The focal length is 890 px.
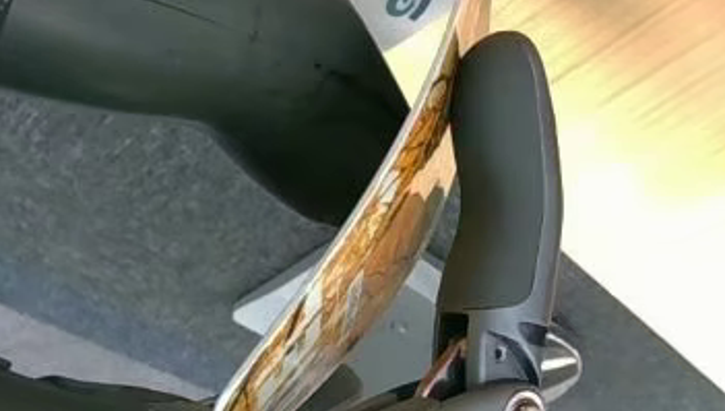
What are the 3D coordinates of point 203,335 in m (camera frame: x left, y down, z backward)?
(0.282, 0.235, -1.615)

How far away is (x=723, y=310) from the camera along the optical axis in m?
0.309

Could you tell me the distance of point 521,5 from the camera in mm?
213

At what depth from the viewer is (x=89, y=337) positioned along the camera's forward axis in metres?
1.606

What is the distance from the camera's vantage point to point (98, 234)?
4.617 feet

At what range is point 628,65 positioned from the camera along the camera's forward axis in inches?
8.97

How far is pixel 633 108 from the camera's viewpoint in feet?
0.784

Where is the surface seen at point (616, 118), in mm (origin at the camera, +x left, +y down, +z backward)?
(-70, -24, -241)

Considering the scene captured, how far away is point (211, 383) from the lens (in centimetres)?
172.9

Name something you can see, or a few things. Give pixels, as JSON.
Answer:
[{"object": "patterned ID card", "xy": [368, 242]}]

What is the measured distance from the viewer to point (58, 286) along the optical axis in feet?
4.900
